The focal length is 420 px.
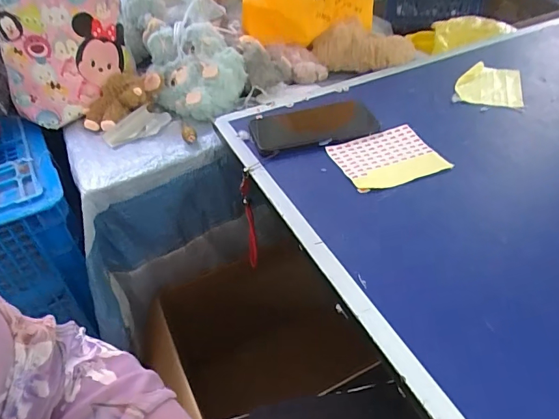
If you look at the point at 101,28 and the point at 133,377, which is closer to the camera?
the point at 133,377

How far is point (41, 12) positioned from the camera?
22.13 inches

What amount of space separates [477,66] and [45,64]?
0.652 metres

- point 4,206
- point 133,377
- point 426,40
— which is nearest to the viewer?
point 133,377

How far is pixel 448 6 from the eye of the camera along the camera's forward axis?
1.574m

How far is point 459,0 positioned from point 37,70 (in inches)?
59.58

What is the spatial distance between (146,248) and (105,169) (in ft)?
0.460

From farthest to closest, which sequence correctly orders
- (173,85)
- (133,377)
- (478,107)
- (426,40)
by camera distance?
(426,40)
(173,85)
(478,107)
(133,377)

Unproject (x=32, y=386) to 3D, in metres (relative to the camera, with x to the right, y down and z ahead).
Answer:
(-0.173, 0.124, 0.294)

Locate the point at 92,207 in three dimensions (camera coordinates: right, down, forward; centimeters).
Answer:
(-24.9, -0.2, 56.2)

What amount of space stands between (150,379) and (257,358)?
727mm

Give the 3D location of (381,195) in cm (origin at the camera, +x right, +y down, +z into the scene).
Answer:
(11.3, -1.6, 47.0)

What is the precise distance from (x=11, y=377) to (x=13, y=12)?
49.4 cm

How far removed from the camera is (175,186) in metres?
0.611

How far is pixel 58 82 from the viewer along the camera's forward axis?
615mm

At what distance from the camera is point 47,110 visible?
0.637m

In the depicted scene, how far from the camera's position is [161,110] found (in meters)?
0.685

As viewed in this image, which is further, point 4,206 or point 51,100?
point 51,100

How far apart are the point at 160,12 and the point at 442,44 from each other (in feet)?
2.201

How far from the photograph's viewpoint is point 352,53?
72.6 cm

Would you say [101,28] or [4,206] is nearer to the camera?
[4,206]

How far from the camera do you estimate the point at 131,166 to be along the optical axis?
57.9 cm

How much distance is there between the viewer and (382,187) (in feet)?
1.575
